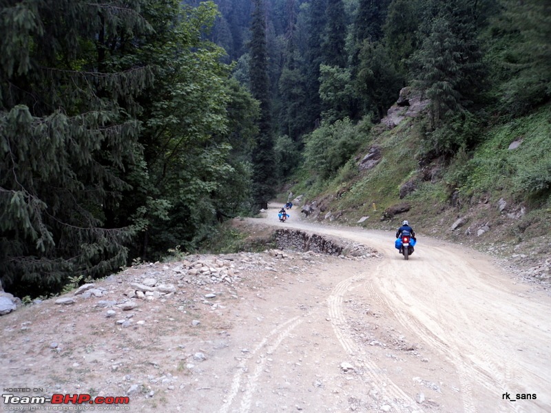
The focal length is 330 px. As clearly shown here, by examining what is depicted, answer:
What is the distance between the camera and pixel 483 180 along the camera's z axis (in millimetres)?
17406

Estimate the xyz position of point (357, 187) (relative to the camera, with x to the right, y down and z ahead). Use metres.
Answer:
(7.05, -1.64, 28.08)

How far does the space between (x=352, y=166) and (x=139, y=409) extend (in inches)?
1189

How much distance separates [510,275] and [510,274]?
205mm

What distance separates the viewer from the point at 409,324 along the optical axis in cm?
547

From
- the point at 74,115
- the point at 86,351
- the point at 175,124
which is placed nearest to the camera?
the point at 86,351

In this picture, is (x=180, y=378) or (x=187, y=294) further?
(x=187, y=294)

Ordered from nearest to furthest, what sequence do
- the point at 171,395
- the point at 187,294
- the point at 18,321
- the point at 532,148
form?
1. the point at 171,395
2. the point at 18,321
3. the point at 187,294
4. the point at 532,148

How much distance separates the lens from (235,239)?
2292 centimetres

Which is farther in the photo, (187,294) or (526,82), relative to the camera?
(526,82)

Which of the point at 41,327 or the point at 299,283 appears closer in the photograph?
the point at 41,327

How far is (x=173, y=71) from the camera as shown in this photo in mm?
11203

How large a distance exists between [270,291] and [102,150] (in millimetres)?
6184

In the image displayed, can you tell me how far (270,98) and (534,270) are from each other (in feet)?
127

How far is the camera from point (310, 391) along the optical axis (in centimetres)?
337

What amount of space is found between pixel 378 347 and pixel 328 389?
1.41m

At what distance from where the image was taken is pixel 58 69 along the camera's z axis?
7.67m

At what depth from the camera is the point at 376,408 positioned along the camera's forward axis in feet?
10.3

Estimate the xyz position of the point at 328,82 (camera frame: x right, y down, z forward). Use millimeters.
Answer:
(7457, -17496, 46000)

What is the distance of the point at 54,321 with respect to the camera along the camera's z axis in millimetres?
4480

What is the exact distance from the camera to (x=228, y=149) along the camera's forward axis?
42.3 ft

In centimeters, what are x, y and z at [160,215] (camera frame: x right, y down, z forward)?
(-343, 26, 972)

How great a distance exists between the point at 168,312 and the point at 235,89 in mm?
23798
